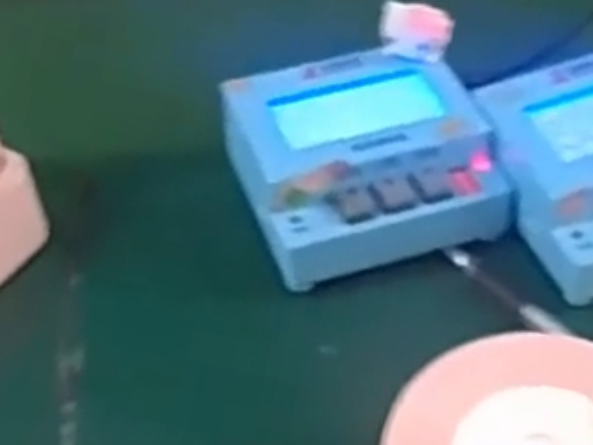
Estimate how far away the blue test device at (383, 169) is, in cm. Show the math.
Opposite edges: (243, 190), (487, 123)
Physical size ≈ 11.3 cm
Size in pixels = √((487 − 243)² + (190 − 123)²) = 253 px
Focal length ≈ 1190 px
Distance from the camera = focal length × physical size / size in pixels = 1190 × 11.3 / 253 = 53.2 cm
